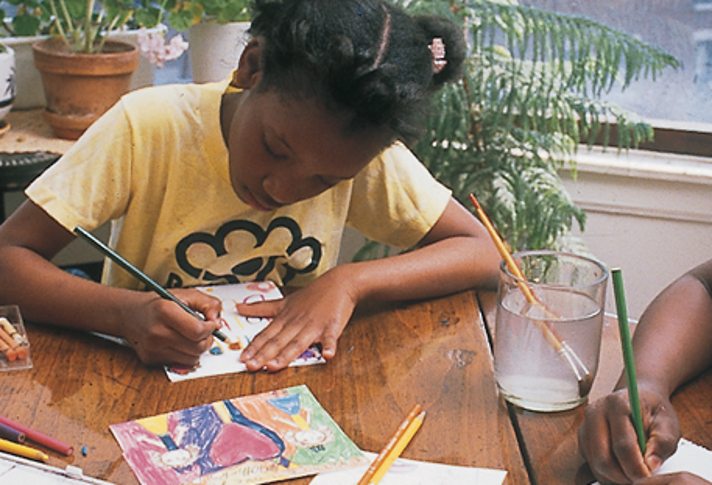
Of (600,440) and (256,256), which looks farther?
(256,256)

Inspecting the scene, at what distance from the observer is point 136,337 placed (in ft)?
4.32

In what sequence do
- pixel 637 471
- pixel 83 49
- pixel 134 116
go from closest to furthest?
pixel 637 471 → pixel 134 116 → pixel 83 49

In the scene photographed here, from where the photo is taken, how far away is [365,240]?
9.06 ft

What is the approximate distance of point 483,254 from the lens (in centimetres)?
159

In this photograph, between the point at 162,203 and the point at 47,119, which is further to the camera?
the point at 47,119

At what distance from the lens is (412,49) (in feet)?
4.93

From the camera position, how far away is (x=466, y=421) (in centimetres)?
119

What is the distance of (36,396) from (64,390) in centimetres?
3

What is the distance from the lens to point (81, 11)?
2.32m

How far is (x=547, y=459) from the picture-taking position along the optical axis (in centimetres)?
112

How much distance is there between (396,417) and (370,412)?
0.09 ft

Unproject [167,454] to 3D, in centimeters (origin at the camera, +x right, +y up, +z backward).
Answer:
(-18, -20, -111)

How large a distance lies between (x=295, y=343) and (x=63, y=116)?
1.14 m

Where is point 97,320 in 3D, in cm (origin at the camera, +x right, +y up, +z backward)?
(-30, -9, -138)

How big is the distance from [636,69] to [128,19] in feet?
3.64

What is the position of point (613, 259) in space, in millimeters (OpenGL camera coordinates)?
(671, -45, -2984)

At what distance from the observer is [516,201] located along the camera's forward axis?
2.51 m

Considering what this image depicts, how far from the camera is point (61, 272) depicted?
1.48 m

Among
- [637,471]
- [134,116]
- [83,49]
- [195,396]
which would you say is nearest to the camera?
[637,471]

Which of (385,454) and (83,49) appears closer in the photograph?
(385,454)

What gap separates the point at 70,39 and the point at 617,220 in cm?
143

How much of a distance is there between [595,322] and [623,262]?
1.83 metres
